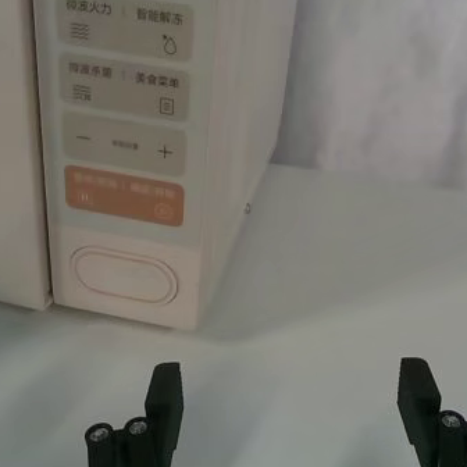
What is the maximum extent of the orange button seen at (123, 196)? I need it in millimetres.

About 58 mm

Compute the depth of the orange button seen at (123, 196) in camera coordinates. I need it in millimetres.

About 258 mm

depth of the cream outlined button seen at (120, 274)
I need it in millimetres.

About 279 mm

